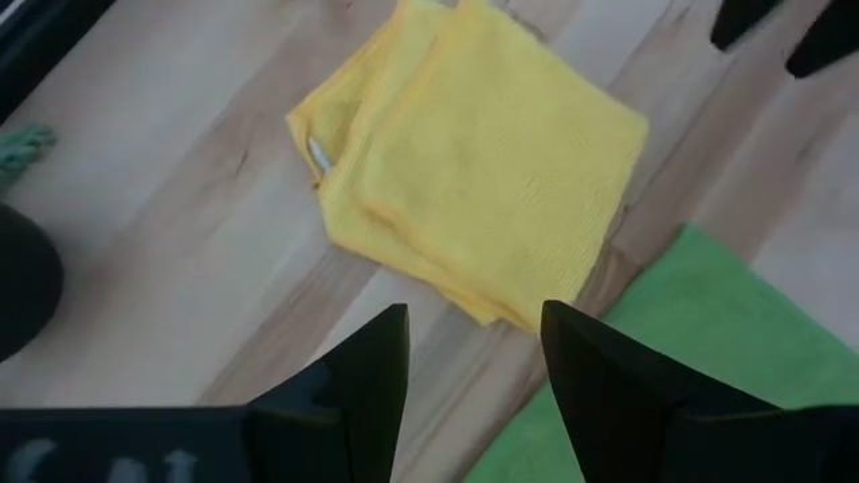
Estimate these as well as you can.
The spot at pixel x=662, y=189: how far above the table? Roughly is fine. 0in
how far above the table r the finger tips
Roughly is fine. 5in
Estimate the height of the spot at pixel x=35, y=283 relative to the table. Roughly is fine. 1in
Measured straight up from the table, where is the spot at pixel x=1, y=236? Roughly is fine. 2in
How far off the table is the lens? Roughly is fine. 10in
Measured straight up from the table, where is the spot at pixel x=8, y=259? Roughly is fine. 2in
